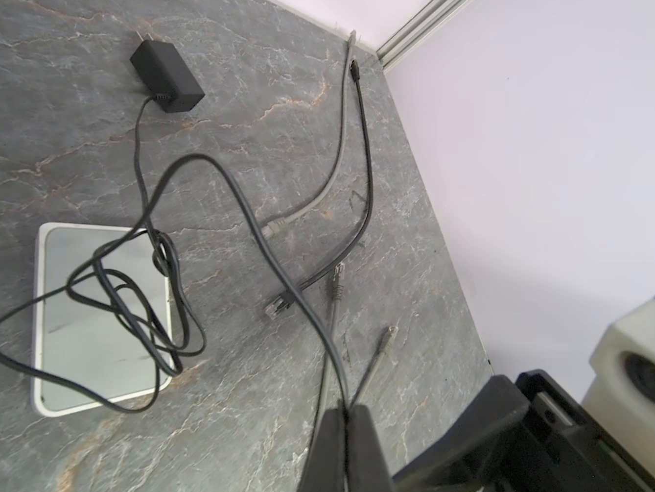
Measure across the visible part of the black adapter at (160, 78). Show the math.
Real size ≈ 4.0 cm
Opposite edges: (147, 87), (185, 63)
Apparent size = √((185 - 147)² + (87 - 63)²) = 45 px
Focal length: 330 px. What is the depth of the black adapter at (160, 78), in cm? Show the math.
Depth = focal length × real size / apparent size = 330 × 4.0 / 45 = 29.3 cm
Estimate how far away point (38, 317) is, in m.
0.183
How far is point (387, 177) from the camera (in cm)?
56.0
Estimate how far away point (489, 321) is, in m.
0.703
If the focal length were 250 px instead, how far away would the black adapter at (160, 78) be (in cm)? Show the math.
Depth = focal length × real size / apparent size = 250 × 4.0 / 45 = 22.2 cm
